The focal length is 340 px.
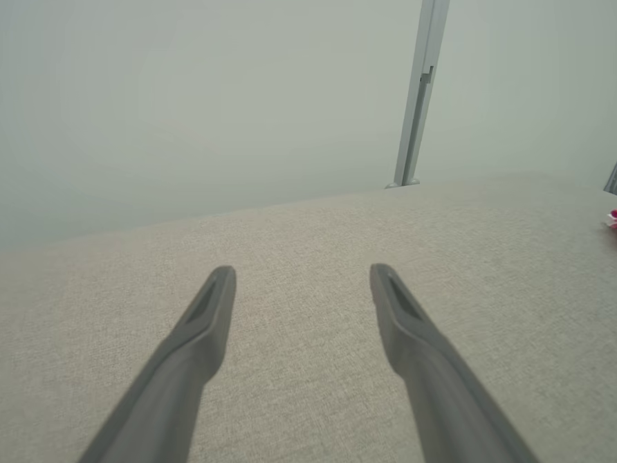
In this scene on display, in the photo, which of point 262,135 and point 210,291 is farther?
point 262,135

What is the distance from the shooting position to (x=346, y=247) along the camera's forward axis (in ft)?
1.070

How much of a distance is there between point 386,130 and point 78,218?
66.5cm

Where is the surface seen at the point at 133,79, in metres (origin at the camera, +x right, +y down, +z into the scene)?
(-0.290, -0.251, 0.566)

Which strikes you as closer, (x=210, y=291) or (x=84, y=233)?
(x=210, y=291)

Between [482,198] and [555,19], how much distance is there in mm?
704

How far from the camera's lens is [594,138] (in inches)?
43.25

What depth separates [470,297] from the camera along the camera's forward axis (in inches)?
10.49

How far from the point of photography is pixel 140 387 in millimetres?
60

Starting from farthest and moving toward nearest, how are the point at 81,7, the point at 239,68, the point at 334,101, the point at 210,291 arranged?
the point at 334,101 > the point at 239,68 > the point at 81,7 > the point at 210,291

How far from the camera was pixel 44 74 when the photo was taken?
1.698 ft

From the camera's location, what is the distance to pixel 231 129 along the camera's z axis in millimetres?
663

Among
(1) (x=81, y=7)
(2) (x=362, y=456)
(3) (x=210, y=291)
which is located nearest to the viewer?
(3) (x=210, y=291)

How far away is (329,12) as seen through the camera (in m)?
0.635

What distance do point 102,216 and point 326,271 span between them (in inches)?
21.37

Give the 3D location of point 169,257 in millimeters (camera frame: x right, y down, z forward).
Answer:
(-127, 24, 309)

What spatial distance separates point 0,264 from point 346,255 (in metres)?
0.322

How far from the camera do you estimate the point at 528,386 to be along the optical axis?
0.653ft

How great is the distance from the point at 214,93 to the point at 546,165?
1013mm

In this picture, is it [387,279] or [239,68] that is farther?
[239,68]

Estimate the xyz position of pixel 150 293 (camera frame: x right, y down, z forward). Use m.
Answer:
(-0.123, 0.049, 0.261)

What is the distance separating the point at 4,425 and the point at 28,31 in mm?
567

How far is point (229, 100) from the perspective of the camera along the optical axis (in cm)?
63.8
